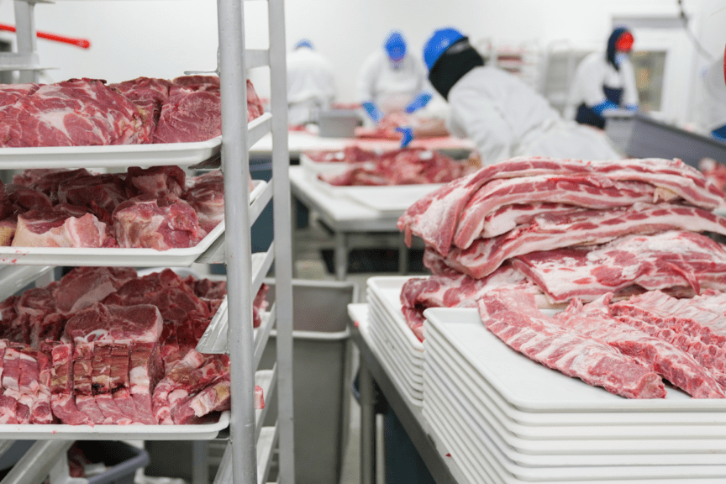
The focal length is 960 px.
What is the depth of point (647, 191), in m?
1.76
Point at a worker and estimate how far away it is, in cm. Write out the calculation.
Location: (502, 107)
Opposite edges: (424, 58), (618, 158)
Size in pixels = sqrt((618 - 424)^2 + (158 - 58)^2) = 218 px
Actual size: about 85.9 cm
Distance = focal length * actual size / size in pixels = 960 * 85.9 / 218 = 378.3 cm
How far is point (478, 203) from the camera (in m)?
1.73
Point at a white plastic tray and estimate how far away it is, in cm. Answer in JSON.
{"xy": [60, 154], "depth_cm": 147.3}
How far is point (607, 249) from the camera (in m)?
1.73
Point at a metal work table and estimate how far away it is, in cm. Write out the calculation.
Location: (401, 409)
Opposite edges: (347, 306), (437, 483)
Size in pixels = sqrt((437 - 347)^2 + (483 - 306)^2) = 199 px
Actual size: about 38.2 cm
Distance = focal length * actual size / size in pixels = 960 * 38.2 / 199 = 184.3 cm
